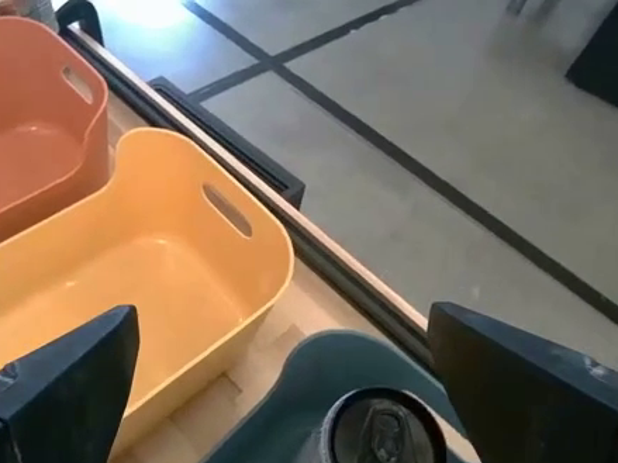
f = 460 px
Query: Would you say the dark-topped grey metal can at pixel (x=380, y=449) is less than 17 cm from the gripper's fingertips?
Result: yes
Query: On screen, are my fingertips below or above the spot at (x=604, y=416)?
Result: above
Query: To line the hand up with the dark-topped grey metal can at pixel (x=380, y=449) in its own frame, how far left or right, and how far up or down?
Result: right by 4.6 cm, down by 9.7 cm
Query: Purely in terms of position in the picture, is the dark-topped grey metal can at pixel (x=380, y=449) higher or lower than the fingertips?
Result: lower
